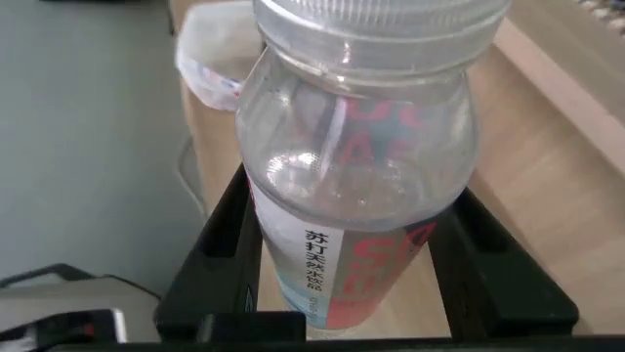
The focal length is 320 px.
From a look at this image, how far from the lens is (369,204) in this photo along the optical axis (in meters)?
0.07

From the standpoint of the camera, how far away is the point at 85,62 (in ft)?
4.87

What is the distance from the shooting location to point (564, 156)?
321mm

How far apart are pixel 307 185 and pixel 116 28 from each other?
2.07 m

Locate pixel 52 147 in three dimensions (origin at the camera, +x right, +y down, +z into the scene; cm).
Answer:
(-99.0, -10.8, 120.1)

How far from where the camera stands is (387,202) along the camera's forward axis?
7.2 centimetres

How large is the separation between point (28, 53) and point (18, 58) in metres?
0.05

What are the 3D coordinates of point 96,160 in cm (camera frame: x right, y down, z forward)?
(-83.3, -5.6, 121.9)

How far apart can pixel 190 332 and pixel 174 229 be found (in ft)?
3.89

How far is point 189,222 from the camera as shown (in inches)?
46.14

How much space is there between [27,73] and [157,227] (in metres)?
0.95

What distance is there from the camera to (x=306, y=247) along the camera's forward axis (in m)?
0.09

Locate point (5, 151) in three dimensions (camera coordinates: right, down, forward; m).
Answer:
(-1.101, -0.088, 1.133)

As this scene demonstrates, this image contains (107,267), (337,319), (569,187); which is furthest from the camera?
(107,267)

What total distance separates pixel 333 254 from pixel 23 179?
141.6 centimetres

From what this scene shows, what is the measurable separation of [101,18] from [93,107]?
0.66m

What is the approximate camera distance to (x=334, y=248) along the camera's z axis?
81 mm

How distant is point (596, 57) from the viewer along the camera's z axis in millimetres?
311

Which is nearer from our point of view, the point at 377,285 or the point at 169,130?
the point at 377,285

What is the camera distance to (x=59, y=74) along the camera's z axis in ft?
4.60

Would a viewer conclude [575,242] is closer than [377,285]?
No

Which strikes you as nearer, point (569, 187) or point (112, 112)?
point (569, 187)

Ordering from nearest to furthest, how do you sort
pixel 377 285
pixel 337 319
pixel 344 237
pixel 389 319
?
pixel 344 237 → pixel 377 285 → pixel 337 319 → pixel 389 319
